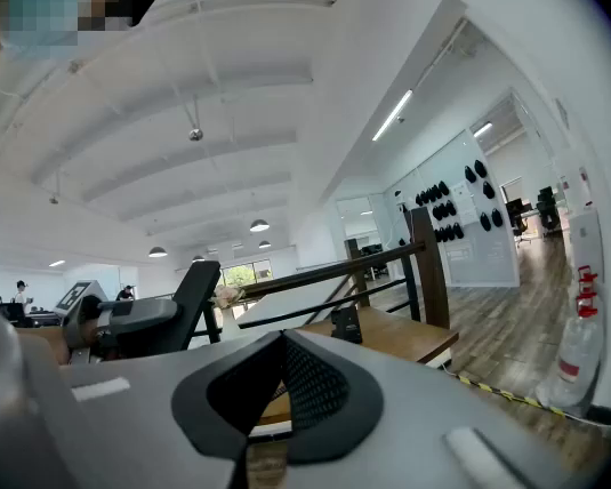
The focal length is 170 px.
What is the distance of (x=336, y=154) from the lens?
2.42 m

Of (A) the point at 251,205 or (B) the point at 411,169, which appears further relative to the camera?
(A) the point at 251,205

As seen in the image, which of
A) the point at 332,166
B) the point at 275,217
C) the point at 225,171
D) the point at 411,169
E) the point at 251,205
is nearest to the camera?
the point at 332,166

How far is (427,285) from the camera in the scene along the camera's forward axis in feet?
4.49

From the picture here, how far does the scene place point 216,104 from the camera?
7.415 feet

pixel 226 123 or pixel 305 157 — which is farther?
pixel 305 157

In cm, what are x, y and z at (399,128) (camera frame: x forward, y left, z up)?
(317.9, -207.6, 247.6)

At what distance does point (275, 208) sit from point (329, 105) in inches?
189.17

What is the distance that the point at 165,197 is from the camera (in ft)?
12.88

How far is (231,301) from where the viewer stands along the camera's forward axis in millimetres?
832

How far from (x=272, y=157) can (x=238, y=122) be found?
137.5 centimetres

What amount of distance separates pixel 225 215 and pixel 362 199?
14.587 feet

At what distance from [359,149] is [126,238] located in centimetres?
688.6

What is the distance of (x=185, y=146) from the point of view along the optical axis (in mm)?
2902

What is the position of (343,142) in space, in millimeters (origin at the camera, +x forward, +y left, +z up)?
(2148, -532, 1370)

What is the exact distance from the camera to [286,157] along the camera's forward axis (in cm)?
431.8

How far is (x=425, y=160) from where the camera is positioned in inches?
120.56

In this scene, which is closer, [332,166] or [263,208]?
[332,166]

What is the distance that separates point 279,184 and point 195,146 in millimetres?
2765

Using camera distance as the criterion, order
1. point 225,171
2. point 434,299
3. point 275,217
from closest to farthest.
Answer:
point 434,299, point 225,171, point 275,217

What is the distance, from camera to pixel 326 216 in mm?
4323

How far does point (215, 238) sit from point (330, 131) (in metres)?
5.54

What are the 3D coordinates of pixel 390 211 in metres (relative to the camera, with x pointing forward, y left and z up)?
(4.499, -2.295, 0.876)
